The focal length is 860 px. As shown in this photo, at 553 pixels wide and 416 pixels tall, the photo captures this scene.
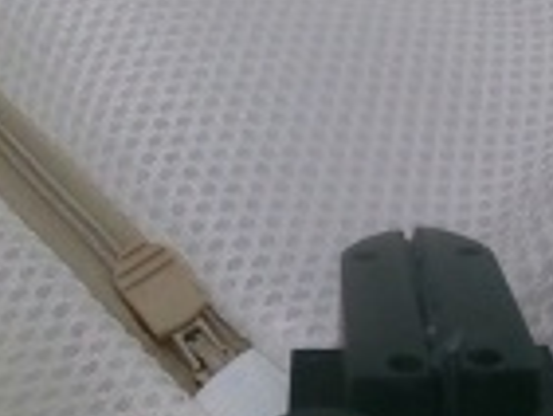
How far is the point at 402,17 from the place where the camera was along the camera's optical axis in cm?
18.3

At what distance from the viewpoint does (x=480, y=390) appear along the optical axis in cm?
7.4

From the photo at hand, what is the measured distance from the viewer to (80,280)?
12.5 centimetres

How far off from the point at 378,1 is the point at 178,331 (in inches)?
3.93

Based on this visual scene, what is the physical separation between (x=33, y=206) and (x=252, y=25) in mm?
66

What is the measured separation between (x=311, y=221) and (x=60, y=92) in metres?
0.059

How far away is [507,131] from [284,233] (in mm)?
54

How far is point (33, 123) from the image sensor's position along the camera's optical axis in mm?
160

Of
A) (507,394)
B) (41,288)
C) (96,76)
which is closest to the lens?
(507,394)

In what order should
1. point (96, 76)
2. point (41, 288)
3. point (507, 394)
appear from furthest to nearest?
point (96, 76) > point (41, 288) > point (507, 394)

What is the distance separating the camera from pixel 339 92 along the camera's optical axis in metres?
0.169

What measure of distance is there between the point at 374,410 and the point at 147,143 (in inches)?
3.53

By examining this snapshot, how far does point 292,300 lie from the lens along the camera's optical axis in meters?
0.122

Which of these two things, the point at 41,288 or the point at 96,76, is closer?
the point at 41,288

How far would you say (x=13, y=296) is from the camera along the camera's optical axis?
12.2 cm

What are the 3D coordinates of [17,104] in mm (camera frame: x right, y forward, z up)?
(-48, 166, 19)

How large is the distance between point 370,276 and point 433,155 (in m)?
0.071

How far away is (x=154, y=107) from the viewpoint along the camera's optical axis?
6.42 inches

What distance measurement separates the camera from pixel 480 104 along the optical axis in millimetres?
166

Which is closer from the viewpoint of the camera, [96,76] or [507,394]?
[507,394]

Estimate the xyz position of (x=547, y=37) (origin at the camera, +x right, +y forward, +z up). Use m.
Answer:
(0.056, 0.175, 0.035)

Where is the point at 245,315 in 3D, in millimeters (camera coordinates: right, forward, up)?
(-4, 119, -15)
